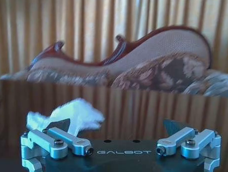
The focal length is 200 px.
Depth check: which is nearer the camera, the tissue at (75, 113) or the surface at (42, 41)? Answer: The tissue at (75, 113).
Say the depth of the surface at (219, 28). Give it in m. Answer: 2.166 m.
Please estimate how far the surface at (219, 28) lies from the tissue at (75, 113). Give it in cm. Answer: 228.7 cm.
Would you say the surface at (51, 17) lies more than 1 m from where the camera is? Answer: Yes.
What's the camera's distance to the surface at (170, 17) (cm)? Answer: 220.9 cm.
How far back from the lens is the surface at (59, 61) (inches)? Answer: 71.0 in.
